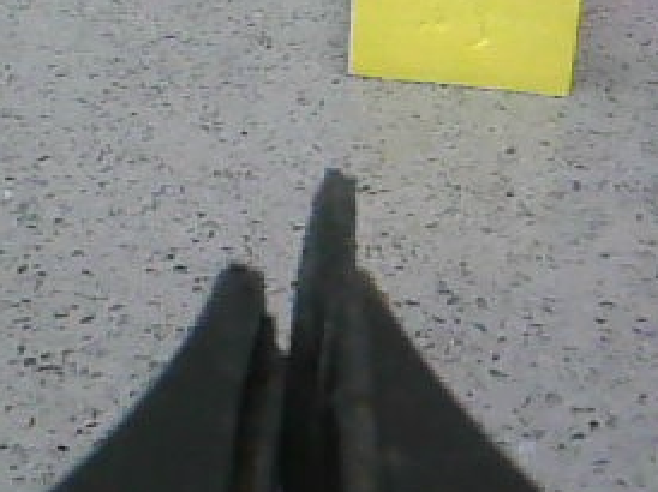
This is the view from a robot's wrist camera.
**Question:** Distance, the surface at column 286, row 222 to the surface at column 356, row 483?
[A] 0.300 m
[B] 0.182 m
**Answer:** B

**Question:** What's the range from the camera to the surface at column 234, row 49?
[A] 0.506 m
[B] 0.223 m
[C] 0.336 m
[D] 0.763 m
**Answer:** C

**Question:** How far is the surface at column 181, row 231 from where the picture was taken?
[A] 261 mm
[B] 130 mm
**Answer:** A

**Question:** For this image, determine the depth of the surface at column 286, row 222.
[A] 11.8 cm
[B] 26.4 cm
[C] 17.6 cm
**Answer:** B

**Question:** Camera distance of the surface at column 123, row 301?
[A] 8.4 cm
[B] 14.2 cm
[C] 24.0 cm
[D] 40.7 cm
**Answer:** C

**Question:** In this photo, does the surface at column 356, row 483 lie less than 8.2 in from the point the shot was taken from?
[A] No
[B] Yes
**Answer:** B

